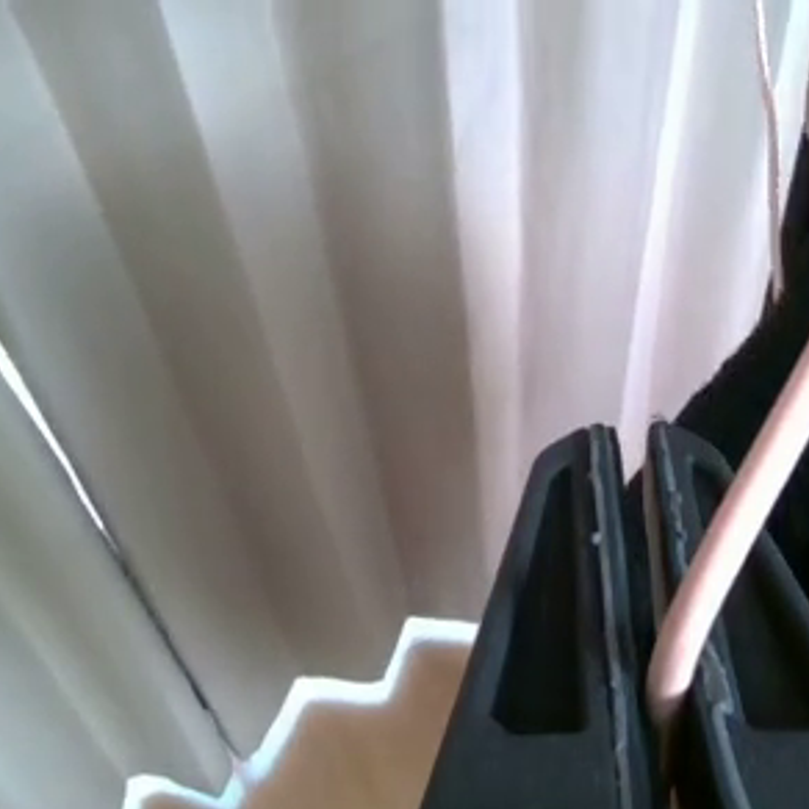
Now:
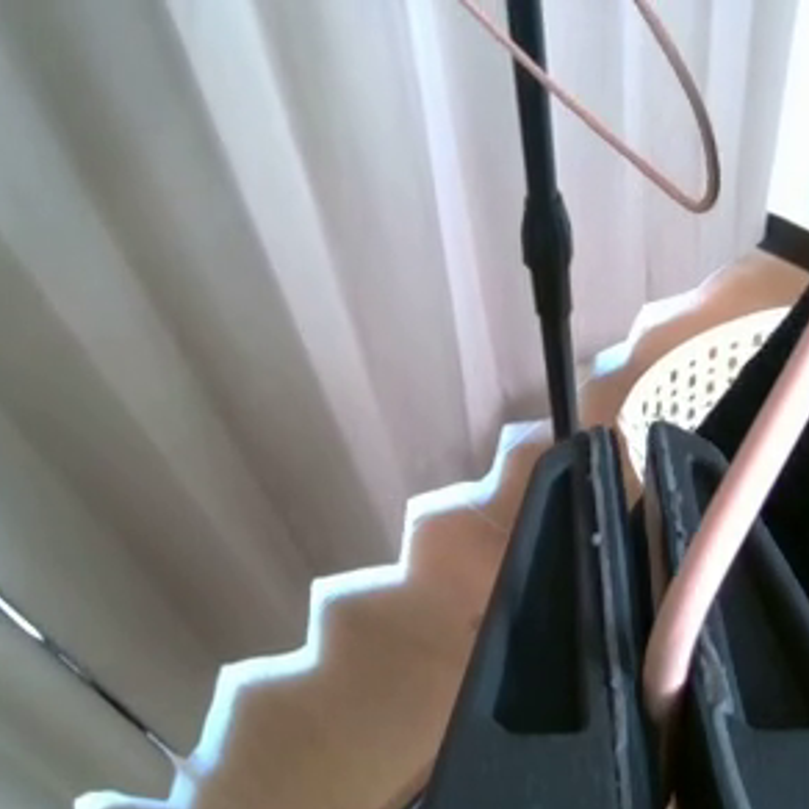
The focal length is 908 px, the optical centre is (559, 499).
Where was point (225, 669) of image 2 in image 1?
[301, 681]
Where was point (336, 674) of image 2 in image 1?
[403, 715]
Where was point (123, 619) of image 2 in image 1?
[222, 612]
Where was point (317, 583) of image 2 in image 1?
[410, 621]
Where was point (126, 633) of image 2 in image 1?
[221, 626]
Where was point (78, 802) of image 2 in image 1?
[132, 781]
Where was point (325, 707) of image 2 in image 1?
[384, 745]
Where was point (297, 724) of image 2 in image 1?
[354, 755]
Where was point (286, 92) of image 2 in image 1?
[516, 151]
